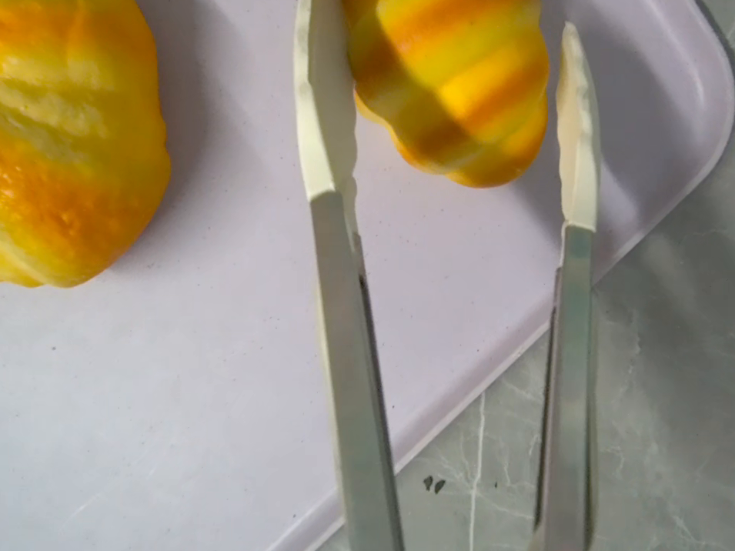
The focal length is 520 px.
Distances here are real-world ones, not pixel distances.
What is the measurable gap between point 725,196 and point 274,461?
21.1 centimetres

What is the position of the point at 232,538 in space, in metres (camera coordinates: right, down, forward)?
(-0.050, 0.096, 0.211)

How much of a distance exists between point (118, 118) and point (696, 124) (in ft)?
0.679

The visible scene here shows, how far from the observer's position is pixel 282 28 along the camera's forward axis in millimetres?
197

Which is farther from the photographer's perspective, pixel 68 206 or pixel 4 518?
pixel 4 518

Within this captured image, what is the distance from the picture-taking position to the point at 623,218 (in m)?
0.197

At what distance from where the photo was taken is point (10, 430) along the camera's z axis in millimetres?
210

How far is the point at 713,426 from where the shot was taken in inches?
8.02

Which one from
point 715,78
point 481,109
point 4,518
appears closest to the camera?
point 481,109

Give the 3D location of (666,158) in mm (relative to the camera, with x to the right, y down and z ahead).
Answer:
(122, -45, 195)

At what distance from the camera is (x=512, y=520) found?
20.9 centimetres

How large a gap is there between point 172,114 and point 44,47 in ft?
0.146

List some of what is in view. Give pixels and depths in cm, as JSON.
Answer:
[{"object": "lilac tray", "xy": [9, 450], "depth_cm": 21.1}, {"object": "striped croissant", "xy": [449, 42], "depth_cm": 14.5}]

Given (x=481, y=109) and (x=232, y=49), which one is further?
(x=232, y=49)

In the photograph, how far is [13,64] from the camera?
0.160m

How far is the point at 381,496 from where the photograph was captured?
80 millimetres

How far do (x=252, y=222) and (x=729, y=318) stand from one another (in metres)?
0.200

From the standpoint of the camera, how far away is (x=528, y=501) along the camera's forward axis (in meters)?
0.209
